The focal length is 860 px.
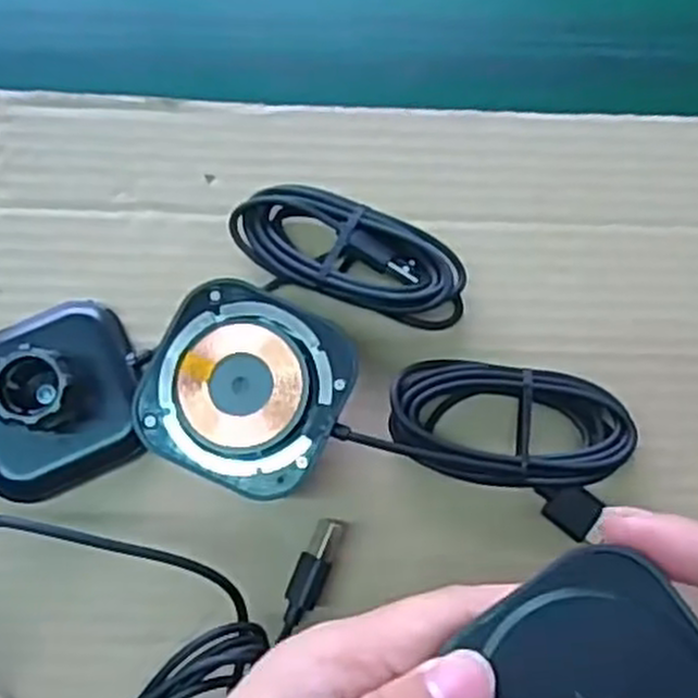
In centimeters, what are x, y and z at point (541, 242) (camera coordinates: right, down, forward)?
(7.0, -3.8, 30.8)

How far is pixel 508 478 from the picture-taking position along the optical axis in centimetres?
27.4

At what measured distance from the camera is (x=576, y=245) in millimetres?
307

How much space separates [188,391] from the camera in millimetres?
271

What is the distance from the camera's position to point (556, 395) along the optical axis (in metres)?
0.286

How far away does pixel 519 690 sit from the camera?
186mm

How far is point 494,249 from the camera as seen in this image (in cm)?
30.8

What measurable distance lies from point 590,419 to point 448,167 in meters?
0.107

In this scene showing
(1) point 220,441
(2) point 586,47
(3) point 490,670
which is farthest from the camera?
(2) point 586,47

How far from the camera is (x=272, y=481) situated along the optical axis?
26.5 cm

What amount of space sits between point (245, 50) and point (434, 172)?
11.6cm

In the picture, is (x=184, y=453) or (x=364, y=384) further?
(x=364, y=384)

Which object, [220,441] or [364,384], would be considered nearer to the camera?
[220,441]

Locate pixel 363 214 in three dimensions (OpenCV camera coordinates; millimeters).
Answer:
(5, -47, 300)

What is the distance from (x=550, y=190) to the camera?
12.35 inches

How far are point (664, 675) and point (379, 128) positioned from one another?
0.219 m

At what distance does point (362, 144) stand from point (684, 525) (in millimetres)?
192

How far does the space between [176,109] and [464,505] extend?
17.9 cm

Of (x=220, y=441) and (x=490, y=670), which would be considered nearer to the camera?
(x=490, y=670)

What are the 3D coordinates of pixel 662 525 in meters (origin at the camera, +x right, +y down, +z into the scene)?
(0.070, 0.039, 0.187)

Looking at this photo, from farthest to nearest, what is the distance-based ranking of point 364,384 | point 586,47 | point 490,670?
point 586,47 > point 364,384 > point 490,670

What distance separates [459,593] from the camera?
0.201 m
